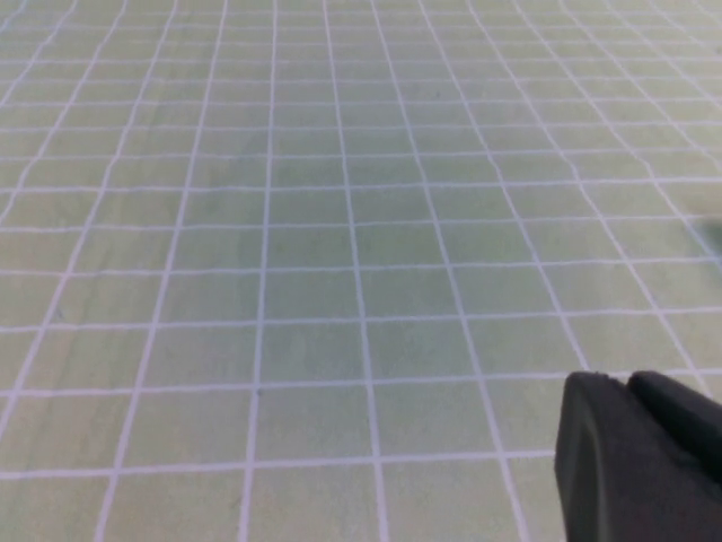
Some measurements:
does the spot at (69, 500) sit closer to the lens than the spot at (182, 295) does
yep

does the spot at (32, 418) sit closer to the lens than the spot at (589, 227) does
yep

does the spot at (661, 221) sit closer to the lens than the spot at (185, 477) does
nope

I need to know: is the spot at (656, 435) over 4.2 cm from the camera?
yep

